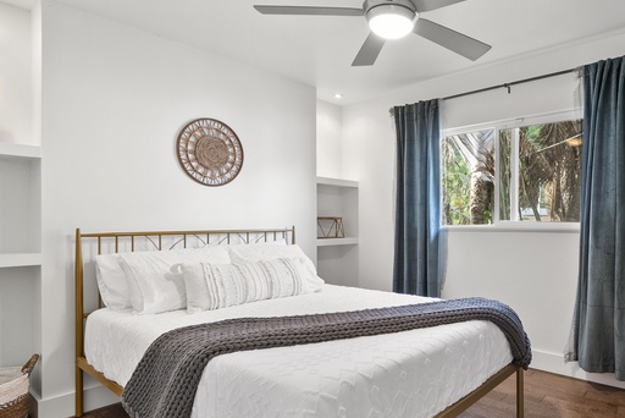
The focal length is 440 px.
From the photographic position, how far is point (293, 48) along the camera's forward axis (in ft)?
11.8

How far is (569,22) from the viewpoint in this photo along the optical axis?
2.80 meters

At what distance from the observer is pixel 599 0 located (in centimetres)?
249

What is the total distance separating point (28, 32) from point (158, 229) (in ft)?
4.95

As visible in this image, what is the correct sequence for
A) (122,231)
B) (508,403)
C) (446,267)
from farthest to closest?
1. (446,267)
2. (122,231)
3. (508,403)

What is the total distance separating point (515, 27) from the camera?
2936 mm

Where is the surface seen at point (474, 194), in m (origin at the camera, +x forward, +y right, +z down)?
(3.90, 1.54, -0.13)

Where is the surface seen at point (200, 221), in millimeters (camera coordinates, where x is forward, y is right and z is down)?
(3757, -842, 110)

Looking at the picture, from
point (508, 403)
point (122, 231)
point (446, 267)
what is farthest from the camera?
point (446, 267)

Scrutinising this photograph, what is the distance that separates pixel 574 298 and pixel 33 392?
12.5 ft

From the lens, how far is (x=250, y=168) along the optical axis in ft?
13.3

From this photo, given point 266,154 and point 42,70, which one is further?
point 266,154

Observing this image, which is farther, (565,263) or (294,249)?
(294,249)

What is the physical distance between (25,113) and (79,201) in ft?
2.20

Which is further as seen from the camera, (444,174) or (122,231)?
(444,174)

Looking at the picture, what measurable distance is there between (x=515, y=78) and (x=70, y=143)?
335 cm

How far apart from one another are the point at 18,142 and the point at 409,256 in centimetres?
308

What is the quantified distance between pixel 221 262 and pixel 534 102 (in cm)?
281

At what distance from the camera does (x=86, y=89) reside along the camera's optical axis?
325cm

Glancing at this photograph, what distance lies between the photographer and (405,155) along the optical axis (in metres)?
4.21

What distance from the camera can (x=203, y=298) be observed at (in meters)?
2.88

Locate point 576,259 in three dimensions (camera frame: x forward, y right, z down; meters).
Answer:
(3.10, 2.10, 0.40)

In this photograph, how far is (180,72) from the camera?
366cm
